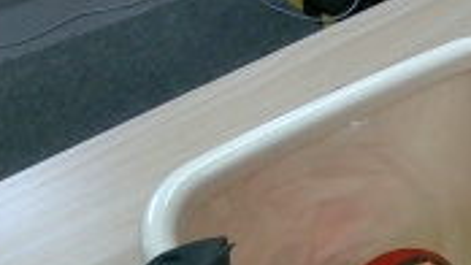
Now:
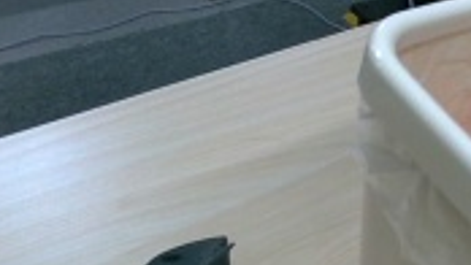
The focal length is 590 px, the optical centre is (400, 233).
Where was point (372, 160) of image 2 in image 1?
out of view
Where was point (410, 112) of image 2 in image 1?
out of view
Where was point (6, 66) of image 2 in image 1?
out of view
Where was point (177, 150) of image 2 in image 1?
[48, 245]
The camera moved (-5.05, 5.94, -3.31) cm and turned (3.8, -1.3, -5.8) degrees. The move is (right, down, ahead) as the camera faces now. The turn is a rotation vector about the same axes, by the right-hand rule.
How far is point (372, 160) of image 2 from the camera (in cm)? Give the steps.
Match in image 1: out of view, so can't triangulate
Depth by eye ≈ 20.0 cm
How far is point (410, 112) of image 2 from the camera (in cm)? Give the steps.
Match in image 1: out of view, so can't triangulate
Depth by eye ≈ 17.3 cm
